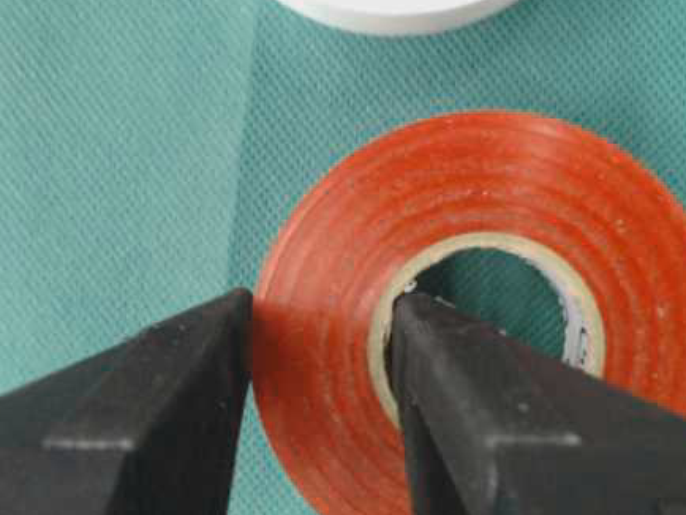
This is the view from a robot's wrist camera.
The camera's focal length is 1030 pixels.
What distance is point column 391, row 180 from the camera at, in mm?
It's 156 mm away.
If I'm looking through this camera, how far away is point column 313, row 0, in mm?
It's roughly 160 mm from the lens.
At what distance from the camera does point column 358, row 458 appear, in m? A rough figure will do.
Somewhere near 0.16 m.
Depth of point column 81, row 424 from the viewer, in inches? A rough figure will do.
Depth: 4 in.
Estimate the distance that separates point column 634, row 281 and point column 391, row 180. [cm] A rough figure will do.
Somewhere around 4 cm.
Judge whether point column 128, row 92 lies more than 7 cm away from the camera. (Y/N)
Y.
